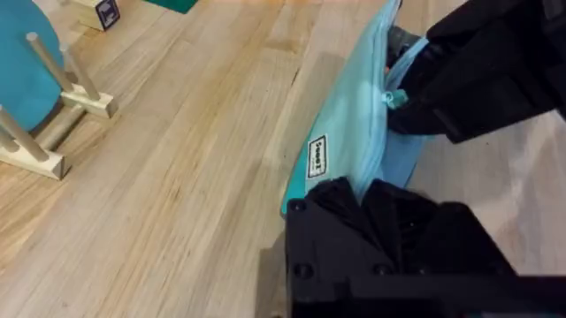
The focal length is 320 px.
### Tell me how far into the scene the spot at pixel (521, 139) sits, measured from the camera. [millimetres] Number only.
333

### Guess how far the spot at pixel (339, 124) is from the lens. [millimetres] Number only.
233

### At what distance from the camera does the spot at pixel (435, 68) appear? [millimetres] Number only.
207

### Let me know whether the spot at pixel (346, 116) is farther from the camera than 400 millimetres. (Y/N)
N.

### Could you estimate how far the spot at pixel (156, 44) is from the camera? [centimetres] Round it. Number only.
35

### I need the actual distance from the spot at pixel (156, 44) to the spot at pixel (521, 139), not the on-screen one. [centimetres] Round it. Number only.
40

